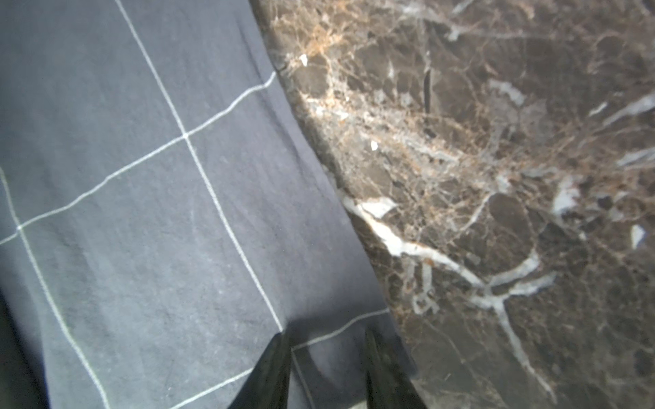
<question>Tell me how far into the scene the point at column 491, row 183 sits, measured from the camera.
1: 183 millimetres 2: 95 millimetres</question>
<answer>2</answer>
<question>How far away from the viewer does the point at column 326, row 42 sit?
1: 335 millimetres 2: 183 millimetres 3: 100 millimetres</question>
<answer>3</answer>
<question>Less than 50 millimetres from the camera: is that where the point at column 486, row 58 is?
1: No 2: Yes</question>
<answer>1</answer>
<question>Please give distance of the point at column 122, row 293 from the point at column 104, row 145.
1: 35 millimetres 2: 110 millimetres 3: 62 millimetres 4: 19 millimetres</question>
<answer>3</answer>
